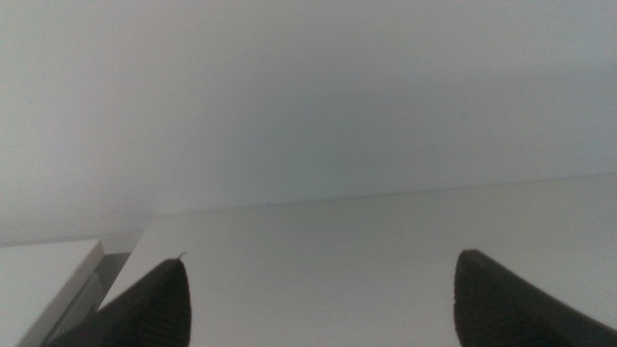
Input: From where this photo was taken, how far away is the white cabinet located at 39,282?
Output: Maybe 51.3 cm.
